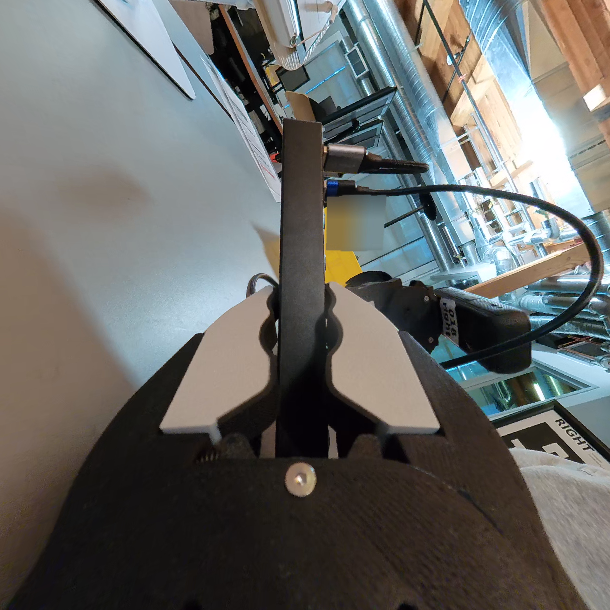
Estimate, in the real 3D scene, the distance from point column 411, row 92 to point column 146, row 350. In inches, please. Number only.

230.8

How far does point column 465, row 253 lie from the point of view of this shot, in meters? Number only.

4.965

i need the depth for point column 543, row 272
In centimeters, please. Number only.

254.0

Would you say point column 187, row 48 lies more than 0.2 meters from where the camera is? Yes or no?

yes

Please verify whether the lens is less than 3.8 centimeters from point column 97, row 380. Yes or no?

no

